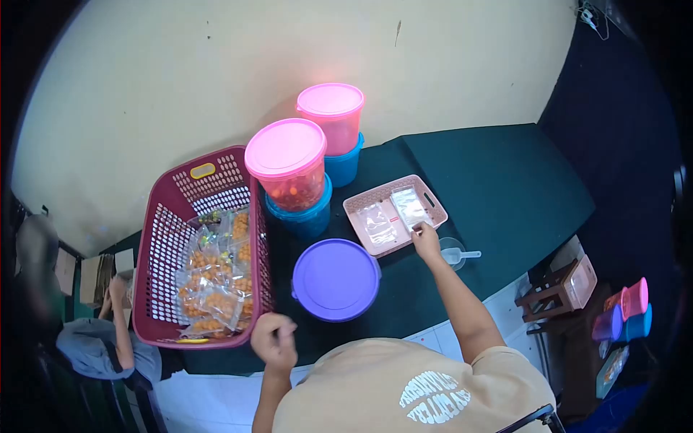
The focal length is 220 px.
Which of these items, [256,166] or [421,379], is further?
[256,166]

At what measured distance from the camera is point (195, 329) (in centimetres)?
47.1

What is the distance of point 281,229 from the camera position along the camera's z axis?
0.736m

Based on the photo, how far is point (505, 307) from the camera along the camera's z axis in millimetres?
1352

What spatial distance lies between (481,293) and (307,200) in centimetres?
75.2

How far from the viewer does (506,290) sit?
54.56 inches

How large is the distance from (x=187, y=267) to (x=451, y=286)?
0.826 m

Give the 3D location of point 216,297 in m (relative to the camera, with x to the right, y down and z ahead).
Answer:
(-0.375, 0.217, 0.511)

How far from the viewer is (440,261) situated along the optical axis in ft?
1.686

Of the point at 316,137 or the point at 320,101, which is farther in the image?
the point at 320,101

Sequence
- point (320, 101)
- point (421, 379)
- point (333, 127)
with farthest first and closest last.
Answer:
point (333, 127)
point (320, 101)
point (421, 379)

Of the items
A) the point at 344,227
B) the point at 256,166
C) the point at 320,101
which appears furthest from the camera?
the point at 344,227

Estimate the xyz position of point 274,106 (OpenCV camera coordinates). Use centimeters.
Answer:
(-27.0, -40.5, 68.1)

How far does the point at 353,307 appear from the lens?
1.618 ft

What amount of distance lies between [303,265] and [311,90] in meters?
0.523

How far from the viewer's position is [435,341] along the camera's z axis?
1.265 meters

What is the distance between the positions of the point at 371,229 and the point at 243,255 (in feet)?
1.479

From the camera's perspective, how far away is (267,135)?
509 mm

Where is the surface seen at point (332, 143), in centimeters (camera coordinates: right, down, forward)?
(-6.1, -25.7, 71.1)

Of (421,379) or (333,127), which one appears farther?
(333,127)

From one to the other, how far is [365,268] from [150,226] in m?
0.695

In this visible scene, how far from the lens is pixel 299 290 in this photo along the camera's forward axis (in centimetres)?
50.1

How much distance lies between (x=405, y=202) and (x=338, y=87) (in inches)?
19.33
